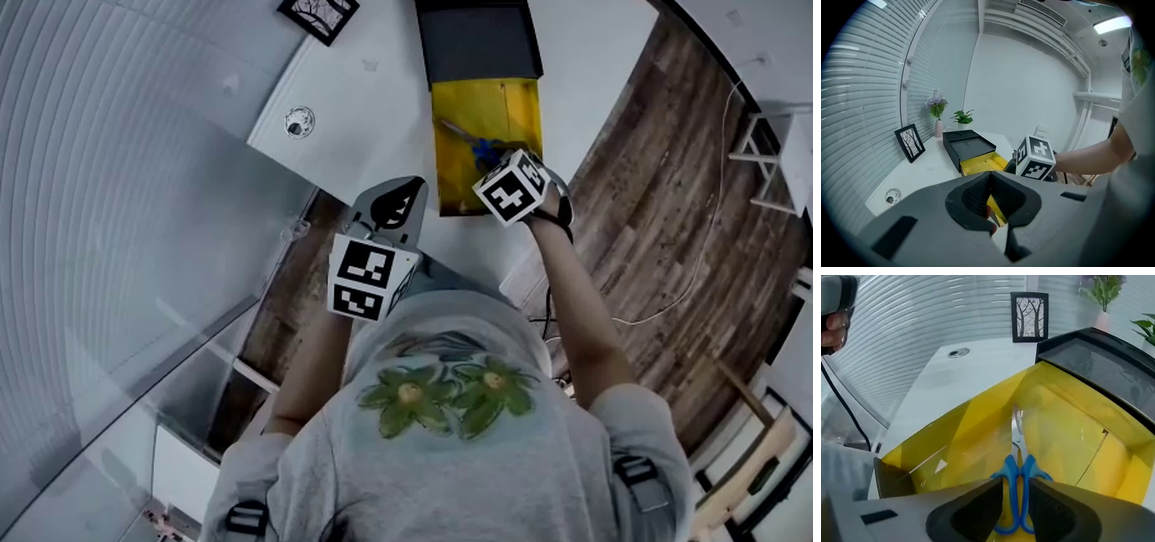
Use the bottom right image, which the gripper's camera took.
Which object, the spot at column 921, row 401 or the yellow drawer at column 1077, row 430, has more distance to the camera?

The spot at column 921, row 401.

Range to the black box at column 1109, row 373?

Looks like 12.3 cm.

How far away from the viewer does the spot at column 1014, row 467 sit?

I'd estimate 12.1 cm.

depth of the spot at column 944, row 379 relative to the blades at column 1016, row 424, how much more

Just about 12.0 cm.

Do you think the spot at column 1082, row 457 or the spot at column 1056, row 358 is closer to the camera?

The spot at column 1082, row 457, it seems.

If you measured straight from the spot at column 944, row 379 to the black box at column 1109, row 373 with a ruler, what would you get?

That's roughly 31.3 cm.

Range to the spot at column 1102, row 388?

The depth is 10.8 cm.

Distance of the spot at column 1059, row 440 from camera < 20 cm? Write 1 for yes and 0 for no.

1

